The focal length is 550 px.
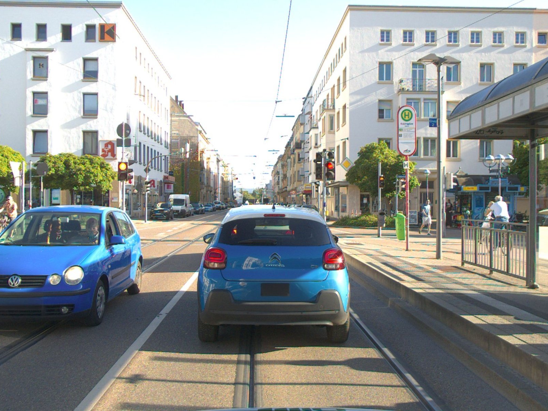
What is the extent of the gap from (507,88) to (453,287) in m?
2.77

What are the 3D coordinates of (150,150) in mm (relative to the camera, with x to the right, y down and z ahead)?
(-13816, -5828, 61702)

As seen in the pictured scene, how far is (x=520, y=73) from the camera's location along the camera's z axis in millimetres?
6841

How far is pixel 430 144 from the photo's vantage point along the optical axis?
1898 inches

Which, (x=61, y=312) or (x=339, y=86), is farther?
(x=339, y=86)

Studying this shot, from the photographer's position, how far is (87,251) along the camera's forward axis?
7.18 m

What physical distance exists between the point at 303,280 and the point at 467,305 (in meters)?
2.22

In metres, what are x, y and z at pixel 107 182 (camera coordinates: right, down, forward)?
(-12.06, -1.60, 40.02)

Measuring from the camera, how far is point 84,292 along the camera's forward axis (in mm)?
6690

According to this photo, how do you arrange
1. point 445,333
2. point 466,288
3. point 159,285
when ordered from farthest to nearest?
point 159,285 > point 466,288 > point 445,333

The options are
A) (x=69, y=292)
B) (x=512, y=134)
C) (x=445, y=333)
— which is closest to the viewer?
(x=445, y=333)

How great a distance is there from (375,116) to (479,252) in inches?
1536

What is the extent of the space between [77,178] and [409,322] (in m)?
33.7

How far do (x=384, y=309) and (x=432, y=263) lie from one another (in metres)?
4.06

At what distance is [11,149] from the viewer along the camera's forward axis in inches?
1603

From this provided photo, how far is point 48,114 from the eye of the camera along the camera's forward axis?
4745cm

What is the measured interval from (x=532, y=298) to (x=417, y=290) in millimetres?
1468

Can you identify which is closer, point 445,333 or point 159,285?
point 445,333

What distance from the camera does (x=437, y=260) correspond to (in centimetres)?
1261

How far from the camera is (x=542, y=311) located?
21.1 feet

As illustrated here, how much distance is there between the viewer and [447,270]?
34.2 ft

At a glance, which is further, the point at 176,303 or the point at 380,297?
the point at 380,297

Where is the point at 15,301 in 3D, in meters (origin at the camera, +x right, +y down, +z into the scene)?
(-3.06, 1.08, 6.55)
